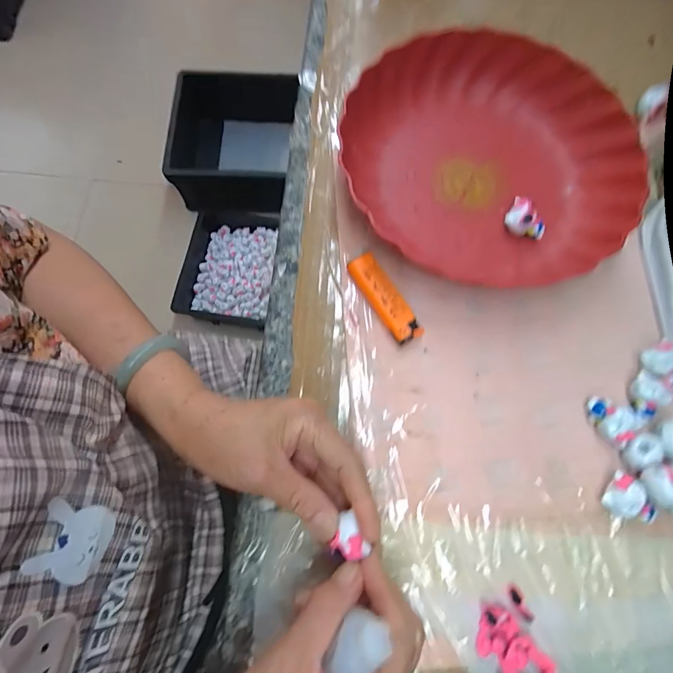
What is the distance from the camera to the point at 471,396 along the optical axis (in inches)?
11.74

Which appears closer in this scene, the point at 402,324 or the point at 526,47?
the point at 402,324

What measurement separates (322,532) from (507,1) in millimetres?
593

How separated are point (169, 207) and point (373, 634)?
4.524 ft

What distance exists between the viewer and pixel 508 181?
0.35 meters

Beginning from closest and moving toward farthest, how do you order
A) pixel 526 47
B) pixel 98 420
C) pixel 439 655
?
pixel 98 420
pixel 439 655
pixel 526 47

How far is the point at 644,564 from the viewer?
26.6cm

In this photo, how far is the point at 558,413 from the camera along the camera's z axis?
0.967 ft

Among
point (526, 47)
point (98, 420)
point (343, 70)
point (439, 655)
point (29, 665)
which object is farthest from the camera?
point (343, 70)

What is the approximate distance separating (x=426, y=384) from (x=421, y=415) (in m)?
0.02

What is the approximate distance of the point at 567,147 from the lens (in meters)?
0.36

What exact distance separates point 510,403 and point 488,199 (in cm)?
18.2

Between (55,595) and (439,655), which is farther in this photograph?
(439,655)

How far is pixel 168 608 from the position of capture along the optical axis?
26.1 cm

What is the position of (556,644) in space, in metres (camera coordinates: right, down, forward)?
(0.142, 0.198, 0.248)

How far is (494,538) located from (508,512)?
0.068 ft

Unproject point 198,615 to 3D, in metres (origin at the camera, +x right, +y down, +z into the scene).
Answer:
(-0.108, 0.219, 0.303)

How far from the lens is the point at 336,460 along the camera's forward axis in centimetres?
22.7

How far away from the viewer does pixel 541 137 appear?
0.36 meters

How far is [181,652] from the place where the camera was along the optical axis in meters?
0.29

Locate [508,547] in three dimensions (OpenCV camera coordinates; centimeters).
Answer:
(11.9, 14.6, 26.6)

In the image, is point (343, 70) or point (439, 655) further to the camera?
point (343, 70)

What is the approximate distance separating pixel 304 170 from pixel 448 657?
0.39 meters
